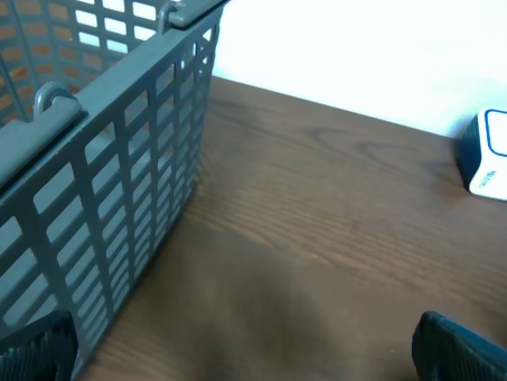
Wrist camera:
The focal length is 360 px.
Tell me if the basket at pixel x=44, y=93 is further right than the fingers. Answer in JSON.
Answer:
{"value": false}
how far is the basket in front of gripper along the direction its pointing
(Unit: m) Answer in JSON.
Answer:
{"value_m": 0.064}
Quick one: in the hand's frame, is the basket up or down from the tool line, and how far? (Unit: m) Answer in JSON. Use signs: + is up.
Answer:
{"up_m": 0.050}
